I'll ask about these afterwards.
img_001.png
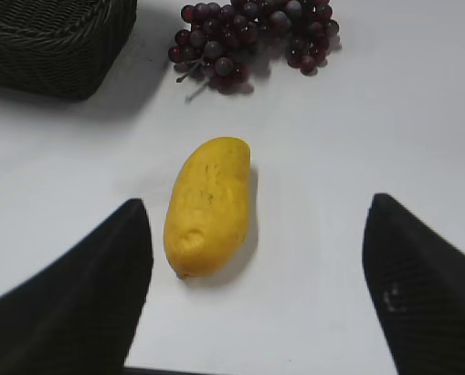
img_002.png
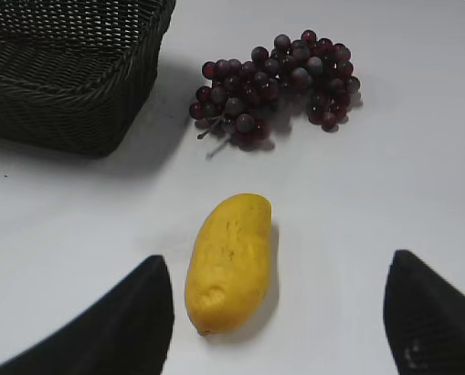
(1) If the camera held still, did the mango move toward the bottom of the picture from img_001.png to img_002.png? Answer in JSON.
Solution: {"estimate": "yes"}
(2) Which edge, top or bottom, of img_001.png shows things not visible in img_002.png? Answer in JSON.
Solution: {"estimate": "bottom"}
